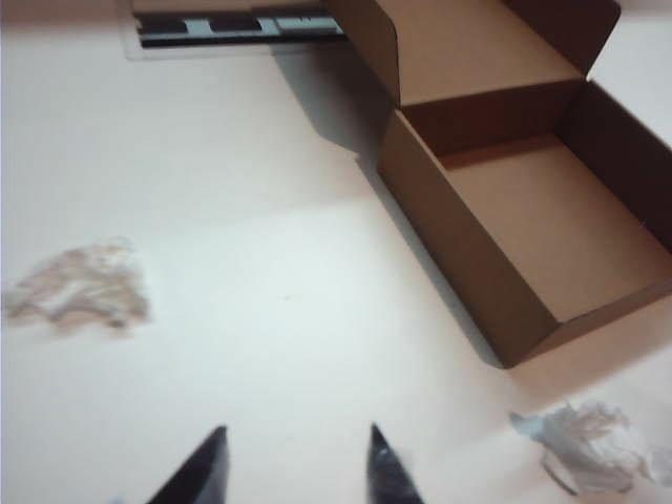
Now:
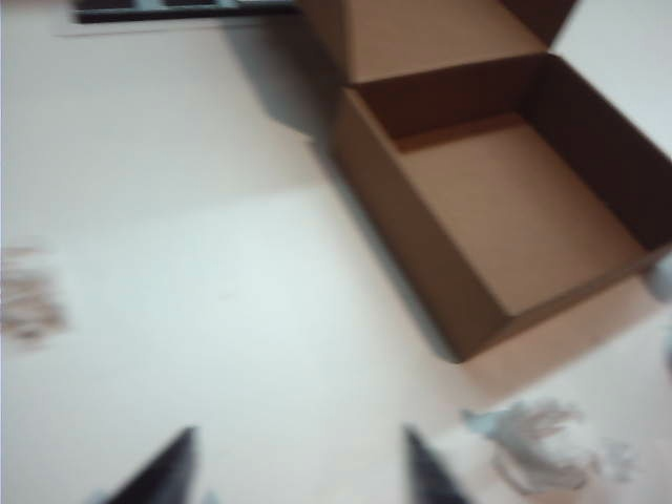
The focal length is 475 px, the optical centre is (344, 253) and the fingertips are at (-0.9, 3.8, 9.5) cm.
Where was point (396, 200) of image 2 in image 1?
[443, 212]
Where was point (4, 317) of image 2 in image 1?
[94, 307]
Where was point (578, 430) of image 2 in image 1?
[624, 434]
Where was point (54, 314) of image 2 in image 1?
[137, 306]
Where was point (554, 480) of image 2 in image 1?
[601, 481]
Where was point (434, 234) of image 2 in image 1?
[481, 244]
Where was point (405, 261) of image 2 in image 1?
[451, 272]
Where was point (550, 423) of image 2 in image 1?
[597, 426]
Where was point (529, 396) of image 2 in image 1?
[573, 402]
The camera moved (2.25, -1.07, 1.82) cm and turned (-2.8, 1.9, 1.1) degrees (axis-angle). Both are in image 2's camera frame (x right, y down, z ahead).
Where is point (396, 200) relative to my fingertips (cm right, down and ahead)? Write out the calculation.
Match in image 1: (443, 212)
Lens distortion: small
With the camera's turn undone = (443, 212) rotated by (2.8, -1.9, -1.1) degrees = (426, 187)
Parallax in x = 426 - 396 = 30 px
Pixels from centre = 426 - 344 = 82 px
Depth = (focal length × move right - pixels from centre × move ahead) / parallax = (475 × 2.25 - 82 × 1.82) / 30 = (1068.75 - 149.24) / 30 = 919.51 / 30 = 30.7 cm
Right of the camera = (x - centre x) × depth / focal length = (396 - 344) × 30.7 / 475 = 3.4 cm
Down from the camera = (y - centre y) × depth / focal length = (200 - 253) × 30.7 / 475 = -3.4 cm
Offset = (right, down, depth) - fingertips = (3.4, -3.4, 30.7) - (-0.9, 3.8, 9.5) = (4.3, -7.2, 21.2) cm
Would the fingertips close on that exact spot? no
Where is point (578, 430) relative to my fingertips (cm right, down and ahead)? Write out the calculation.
Match in image 1: (624, 434)
Lens distortion: small
With the camera's turn undone = (624, 434) rotated by (2.8, -1.9, -1.1) degrees = (602, 400)
Parallax in y = 400 - 430 = -30 px
Pixels from centre = 400 - 253 = 147 px
Depth = (focal length × move down - pixels from centre × move ahead) / parallax = (475 × (-1.07) - 147 × 1.82) / (-30) = (-508.25 - 267.54) / (-30) = -775.79 / (-30) = 25.9 cm
Right of the camera ≈ 12.6 cm
Down from the camera ≈ 9.6 cm
Offset = (right, down, depth) - fingertips = (12.6, 9.6, 25.9) - (-0.9, 3.8, 9.5) = (13.5, 5.8, 16.4) cm
Would the fingertips close on that exact spot? no
